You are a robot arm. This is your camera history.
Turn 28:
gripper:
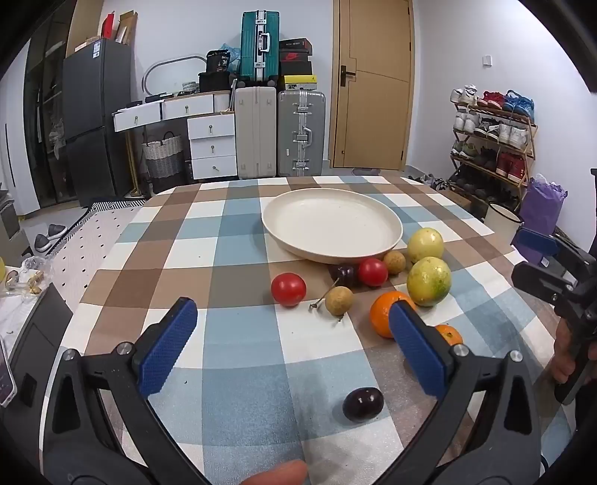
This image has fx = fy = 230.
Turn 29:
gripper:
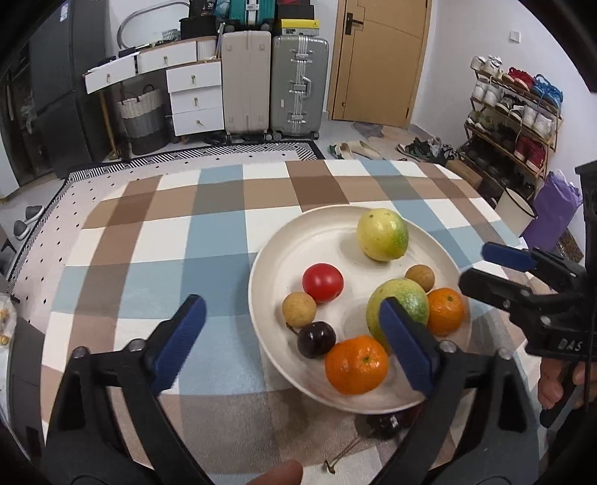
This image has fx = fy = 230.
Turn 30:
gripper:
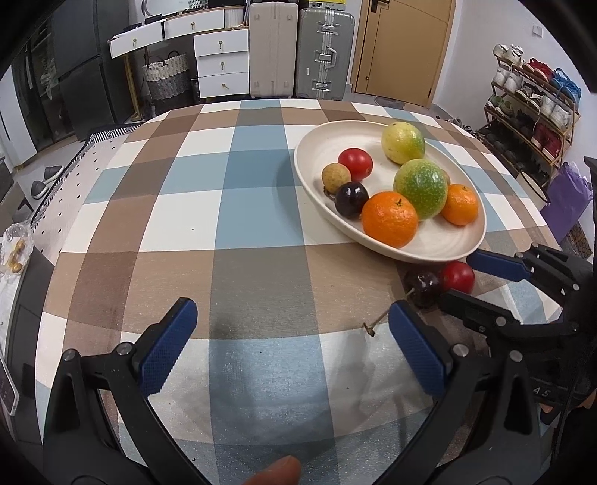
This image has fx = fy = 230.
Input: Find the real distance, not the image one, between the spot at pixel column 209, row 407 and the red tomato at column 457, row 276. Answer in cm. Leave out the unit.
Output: 17.6
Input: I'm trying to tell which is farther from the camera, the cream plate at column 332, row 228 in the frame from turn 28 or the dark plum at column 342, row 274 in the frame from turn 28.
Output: cream plate
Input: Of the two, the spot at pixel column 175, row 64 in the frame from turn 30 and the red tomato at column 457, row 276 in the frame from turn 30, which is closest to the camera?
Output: red tomato at column 457, row 276 in the frame from turn 30
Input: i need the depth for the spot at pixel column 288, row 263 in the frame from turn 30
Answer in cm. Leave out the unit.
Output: 15.9
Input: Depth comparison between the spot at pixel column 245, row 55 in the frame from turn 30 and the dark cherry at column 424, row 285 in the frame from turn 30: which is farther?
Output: spot at pixel column 245, row 55 in the frame from turn 30
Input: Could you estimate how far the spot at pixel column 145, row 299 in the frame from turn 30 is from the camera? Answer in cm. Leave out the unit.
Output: 13.3
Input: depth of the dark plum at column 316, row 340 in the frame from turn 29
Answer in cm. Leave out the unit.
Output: 14.2
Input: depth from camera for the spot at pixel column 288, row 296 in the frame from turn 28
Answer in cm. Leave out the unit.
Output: 20.4
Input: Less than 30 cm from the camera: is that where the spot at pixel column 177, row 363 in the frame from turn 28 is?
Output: Yes.
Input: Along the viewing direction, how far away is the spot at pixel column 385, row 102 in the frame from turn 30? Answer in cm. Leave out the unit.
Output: 196.1
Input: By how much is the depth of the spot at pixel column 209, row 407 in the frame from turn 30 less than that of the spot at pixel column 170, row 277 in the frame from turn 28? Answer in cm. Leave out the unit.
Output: 14.7
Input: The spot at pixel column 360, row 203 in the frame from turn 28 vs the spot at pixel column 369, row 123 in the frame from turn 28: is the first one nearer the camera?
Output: Yes.
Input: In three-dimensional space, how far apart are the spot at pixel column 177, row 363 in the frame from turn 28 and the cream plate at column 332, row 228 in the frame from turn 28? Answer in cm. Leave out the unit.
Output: 27.0
